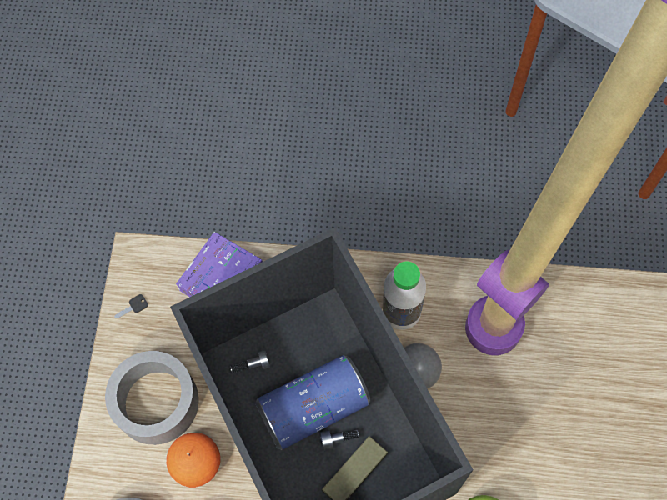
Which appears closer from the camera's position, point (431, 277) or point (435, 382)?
point (435, 382)

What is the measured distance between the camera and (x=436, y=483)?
0.929m

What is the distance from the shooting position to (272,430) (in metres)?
1.059

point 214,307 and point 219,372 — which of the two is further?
point 219,372

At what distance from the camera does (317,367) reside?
115.0cm

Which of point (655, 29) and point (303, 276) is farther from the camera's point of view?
point (303, 276)

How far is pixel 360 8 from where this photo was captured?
8.103 feet

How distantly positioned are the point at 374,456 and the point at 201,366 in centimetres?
24.7

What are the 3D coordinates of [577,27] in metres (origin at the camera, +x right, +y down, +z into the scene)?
(0.495, -0.451, 1.901)

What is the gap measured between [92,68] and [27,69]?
16.9 cm

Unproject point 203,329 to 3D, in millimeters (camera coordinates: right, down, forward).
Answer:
(-152, 93, 1091)

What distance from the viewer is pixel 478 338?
1.127 m

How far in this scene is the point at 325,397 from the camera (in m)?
1.069

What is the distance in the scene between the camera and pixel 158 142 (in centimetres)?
232.7

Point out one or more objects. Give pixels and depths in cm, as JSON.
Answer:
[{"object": "bolt", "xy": [253, 362], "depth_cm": 113.6}, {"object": "key", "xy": [134, 306], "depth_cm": 118.5}]

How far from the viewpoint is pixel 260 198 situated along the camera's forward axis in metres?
2.262

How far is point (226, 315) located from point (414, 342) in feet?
0.789

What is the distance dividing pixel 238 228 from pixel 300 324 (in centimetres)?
108.7
